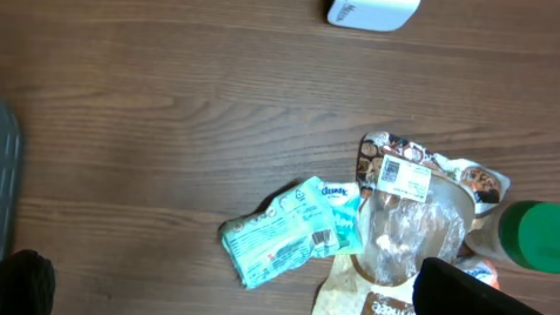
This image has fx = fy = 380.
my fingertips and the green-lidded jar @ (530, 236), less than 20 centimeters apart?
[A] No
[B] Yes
A

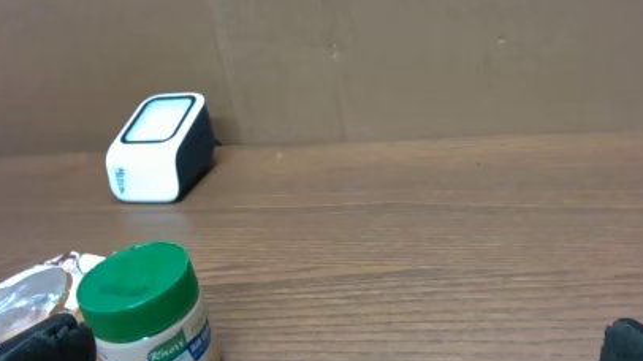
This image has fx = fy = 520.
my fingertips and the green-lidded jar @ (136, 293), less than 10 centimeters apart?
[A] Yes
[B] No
B

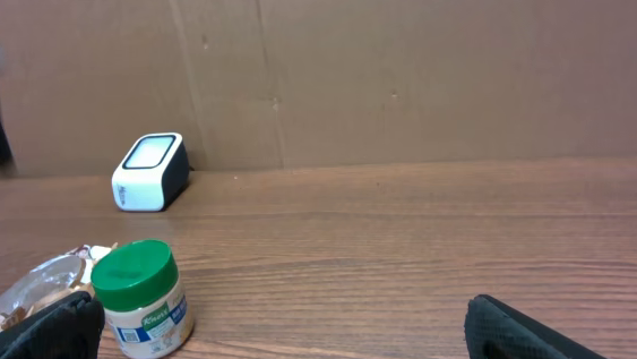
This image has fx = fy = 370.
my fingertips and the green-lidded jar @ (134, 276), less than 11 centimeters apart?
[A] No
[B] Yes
A

